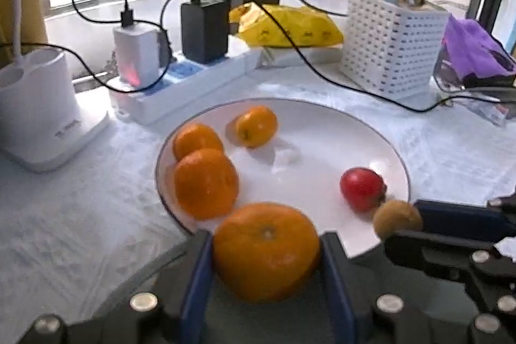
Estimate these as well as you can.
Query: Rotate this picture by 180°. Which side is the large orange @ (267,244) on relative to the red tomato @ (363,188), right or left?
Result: right
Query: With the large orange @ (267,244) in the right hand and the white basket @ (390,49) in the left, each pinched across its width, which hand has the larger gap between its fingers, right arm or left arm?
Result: left arm
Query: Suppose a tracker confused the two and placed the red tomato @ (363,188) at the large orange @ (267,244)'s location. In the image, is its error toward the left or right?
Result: left
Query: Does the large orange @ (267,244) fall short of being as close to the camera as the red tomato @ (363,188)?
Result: no
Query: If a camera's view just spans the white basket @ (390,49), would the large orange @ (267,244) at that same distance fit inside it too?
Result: yes
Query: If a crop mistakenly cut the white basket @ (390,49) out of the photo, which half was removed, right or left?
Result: right
